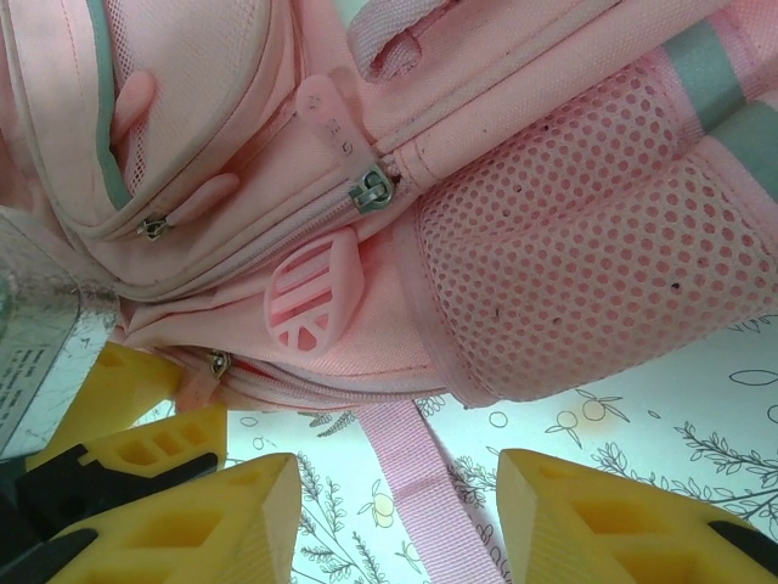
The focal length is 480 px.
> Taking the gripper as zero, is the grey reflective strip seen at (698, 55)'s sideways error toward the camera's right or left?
Right.
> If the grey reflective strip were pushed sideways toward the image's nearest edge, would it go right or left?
Right.
